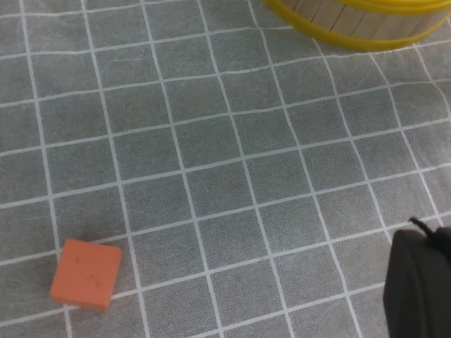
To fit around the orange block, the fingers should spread 4cm.
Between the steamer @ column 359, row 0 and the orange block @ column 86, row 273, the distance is 29cm.
